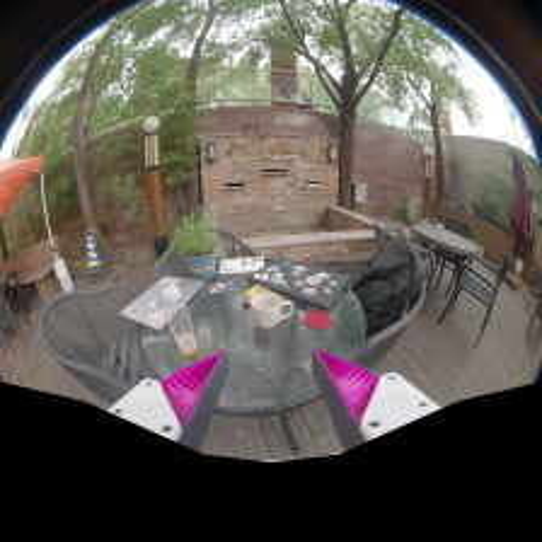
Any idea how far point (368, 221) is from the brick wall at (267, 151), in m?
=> about 2.04 m
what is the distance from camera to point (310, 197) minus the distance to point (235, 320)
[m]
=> about 3.07 m
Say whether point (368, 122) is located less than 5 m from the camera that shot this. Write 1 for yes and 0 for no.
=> 1
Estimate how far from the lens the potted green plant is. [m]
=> about 0.87 m
